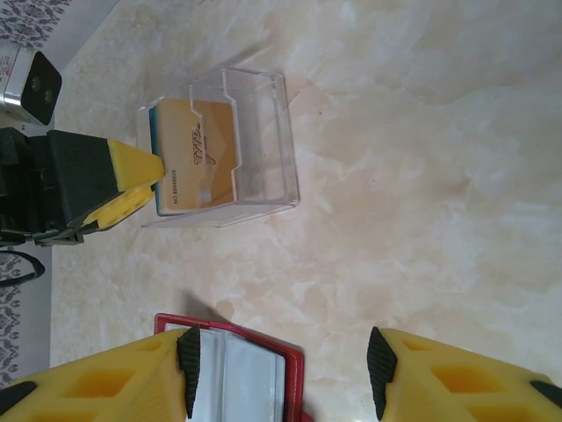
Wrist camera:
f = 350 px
which nearer the point at <451, 323> vs the tan card near <198, 154>:
the point at <451, 323>
which nearer the point at <187, 120> vs the point at <385, 146>:
the point at <385, 146>
which nearer the point at <531, 164> vs the point at <324, 324>:
the point at <531, 164>
